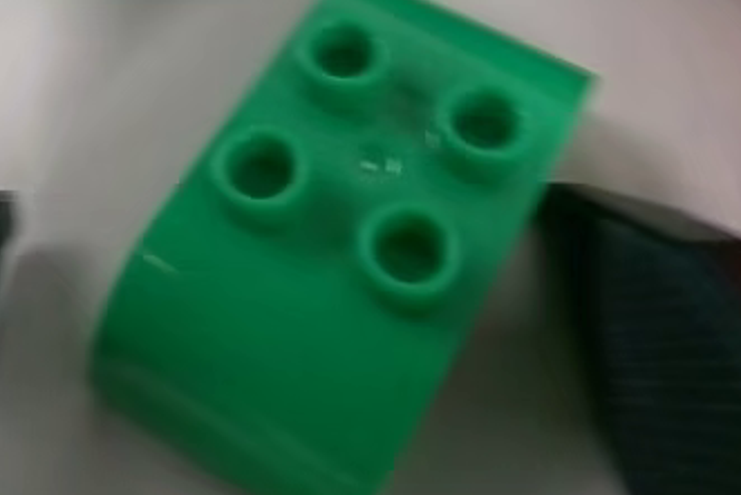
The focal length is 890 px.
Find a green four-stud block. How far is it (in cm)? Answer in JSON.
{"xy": [345, 249], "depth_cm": 8.1}
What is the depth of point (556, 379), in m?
0.09
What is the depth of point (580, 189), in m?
0.10
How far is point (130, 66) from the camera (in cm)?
11.4
